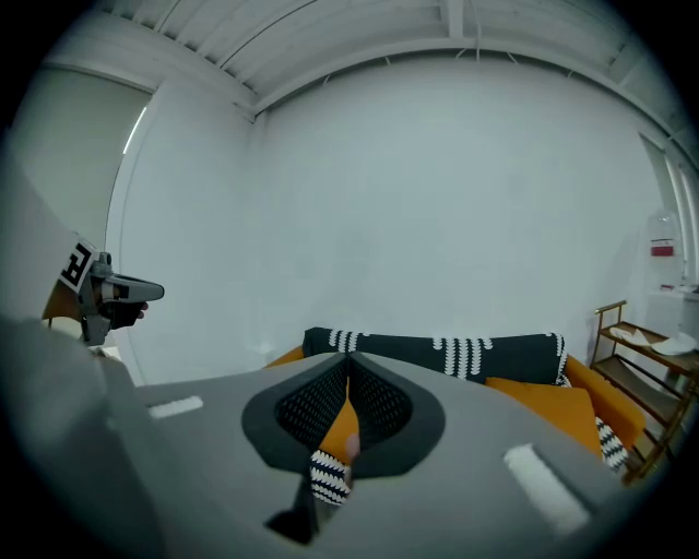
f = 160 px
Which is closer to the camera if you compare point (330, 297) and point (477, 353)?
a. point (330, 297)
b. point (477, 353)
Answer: b. point (477, 353)
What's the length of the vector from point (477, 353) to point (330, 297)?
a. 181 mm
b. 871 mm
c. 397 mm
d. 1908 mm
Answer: b. 871 mm
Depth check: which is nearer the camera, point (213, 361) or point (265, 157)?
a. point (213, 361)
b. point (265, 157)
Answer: a. point (213, 361)
